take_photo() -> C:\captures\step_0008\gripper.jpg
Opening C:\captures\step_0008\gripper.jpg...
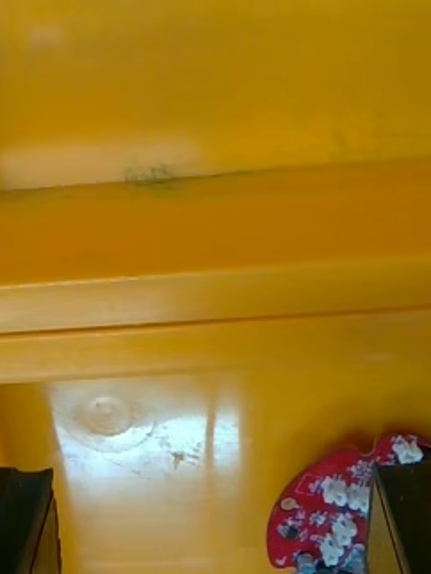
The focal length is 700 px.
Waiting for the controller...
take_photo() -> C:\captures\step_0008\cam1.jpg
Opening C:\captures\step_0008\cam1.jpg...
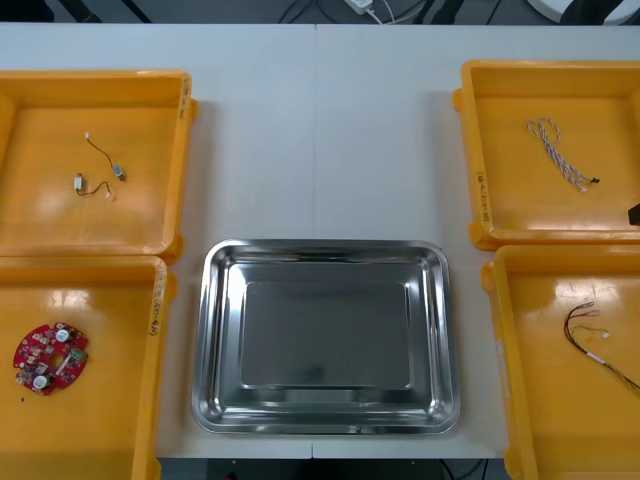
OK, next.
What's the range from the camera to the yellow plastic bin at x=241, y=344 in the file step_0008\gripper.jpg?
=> approximately 0.197 m
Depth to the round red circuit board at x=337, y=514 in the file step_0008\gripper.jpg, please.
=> approximately 0.288 m
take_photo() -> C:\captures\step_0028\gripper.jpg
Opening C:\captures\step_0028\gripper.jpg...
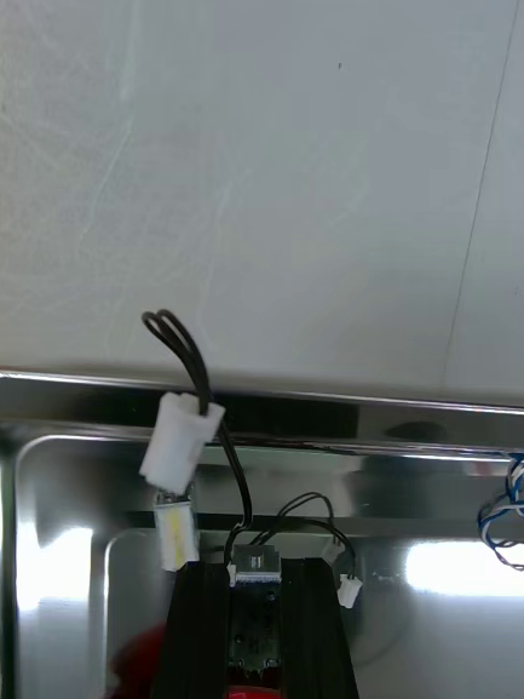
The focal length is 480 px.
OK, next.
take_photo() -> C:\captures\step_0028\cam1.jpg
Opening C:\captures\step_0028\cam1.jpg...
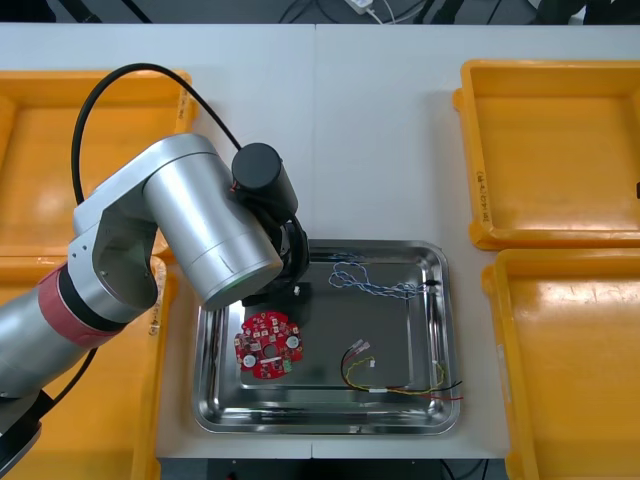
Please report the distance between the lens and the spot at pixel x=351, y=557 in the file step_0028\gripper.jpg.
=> approximately 0.159 m
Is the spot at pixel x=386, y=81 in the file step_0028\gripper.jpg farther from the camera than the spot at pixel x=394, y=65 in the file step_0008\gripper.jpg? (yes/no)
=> no
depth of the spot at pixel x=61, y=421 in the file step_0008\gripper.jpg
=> approximately 0.297 m
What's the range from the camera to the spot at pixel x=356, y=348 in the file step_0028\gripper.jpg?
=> approximately 0.142 m
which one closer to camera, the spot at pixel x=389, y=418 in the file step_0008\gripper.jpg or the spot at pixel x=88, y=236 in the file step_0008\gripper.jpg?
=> the spot at pixel x=88, y=236 in the file step_0008\gripper.jpg
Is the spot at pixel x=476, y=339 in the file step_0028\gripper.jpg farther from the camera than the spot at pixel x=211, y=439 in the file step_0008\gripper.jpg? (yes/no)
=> no
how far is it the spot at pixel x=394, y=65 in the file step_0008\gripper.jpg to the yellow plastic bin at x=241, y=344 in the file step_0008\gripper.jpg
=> approximately 0.104 m
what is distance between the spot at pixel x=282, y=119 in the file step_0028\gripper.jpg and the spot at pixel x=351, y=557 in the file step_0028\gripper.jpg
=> approximately 0.137 m
